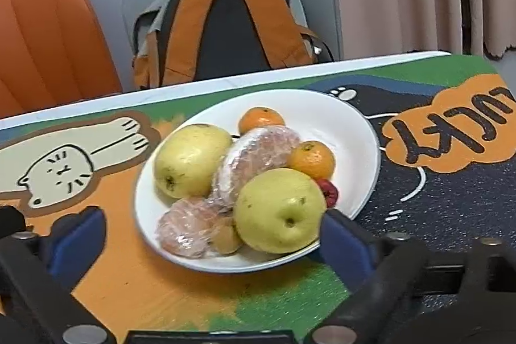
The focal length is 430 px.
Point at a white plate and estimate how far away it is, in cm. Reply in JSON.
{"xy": [320, 117], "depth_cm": 38.5}
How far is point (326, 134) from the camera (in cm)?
37.7
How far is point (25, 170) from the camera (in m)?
0.532
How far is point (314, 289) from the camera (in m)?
0.277
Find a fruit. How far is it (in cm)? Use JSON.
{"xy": [279, 209], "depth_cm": 26.3}
